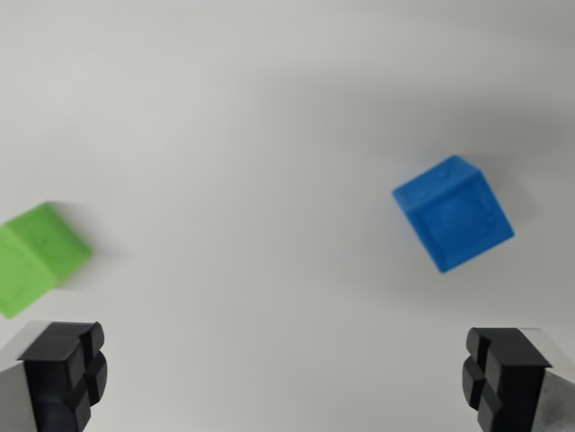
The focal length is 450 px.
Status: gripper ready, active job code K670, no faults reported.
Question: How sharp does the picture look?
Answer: Slightly soft and blurry

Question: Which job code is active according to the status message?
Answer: The active job code is K670.

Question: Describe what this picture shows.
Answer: A green cube and a blue cube sit apart on a plain pale surface, with two black gripper fingertips at the bottom corners.

Question: please estimate depth for the green cube at (x=36, y=256)
Answer: Somewhere near 318 millimeters.

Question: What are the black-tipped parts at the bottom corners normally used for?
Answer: Gripping and picking up objects

